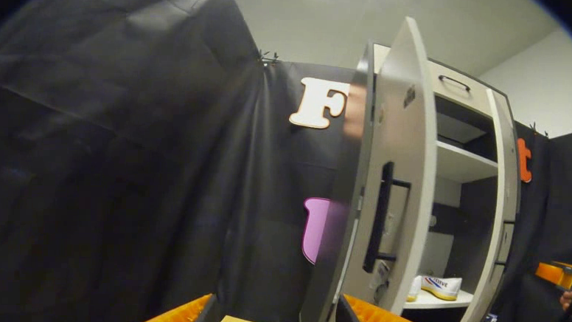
Q: Work out which of the white shoe cabinet seen at (461, 162) and the spot at (119, 141) is closer to the camera. Tell me briefly.
A: The spot at (119, 141).
Q: How far away does the spot at (223, 218) sit from the point where this was shot? No need to be exact. Answer in a sentence.
A: It's roughly 87 cm from the lens.
Q: The spot at (387, 225) is how far from the camera? No need to be exact. Tell me briefly.
A: Around 28 cm.
